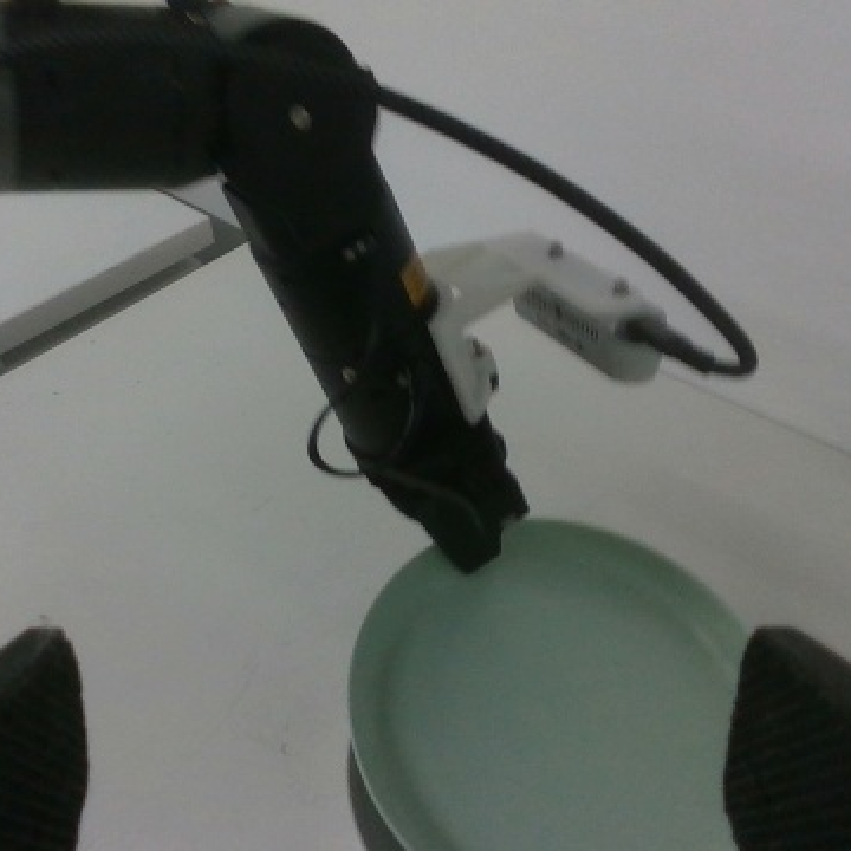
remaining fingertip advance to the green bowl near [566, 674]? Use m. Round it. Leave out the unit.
0.31
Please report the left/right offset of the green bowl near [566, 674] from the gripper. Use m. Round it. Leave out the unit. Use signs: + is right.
0.09
